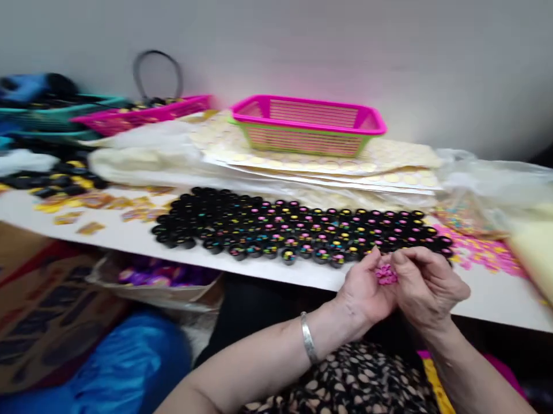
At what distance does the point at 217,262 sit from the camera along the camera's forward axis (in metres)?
0.385

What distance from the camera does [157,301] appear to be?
486mm

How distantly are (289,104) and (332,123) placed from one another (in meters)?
0.144

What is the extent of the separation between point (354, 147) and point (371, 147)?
0.111 m

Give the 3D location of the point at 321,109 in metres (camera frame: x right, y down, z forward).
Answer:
(0.134, -0.385, 0.524)

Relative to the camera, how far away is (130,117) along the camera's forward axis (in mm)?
532

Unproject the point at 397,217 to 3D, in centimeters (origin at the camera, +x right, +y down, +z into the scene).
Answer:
(28.0, 3.2, 38.8)

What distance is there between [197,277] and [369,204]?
19.74 inches

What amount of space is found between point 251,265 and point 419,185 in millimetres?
437

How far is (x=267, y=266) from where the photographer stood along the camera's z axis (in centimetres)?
36.1

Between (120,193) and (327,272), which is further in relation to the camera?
(120,193)

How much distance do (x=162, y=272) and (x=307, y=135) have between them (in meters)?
0.589

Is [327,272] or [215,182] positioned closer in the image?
[327,272]

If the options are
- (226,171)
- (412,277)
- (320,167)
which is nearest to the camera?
(412,277)

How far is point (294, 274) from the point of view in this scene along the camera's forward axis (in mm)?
342

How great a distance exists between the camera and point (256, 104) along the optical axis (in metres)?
0.518

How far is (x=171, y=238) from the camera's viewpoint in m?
0.404

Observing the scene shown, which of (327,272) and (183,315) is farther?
(183,315)

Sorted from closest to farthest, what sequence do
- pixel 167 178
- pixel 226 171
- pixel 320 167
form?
pixel 320 167 → pixel 226 171 → pixel 167 178

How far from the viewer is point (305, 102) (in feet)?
1.708

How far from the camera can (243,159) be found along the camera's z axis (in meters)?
0.433

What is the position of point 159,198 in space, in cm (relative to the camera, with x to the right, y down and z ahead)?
(-31.5, -3.1, 56.1)

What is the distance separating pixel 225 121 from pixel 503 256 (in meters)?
0.773
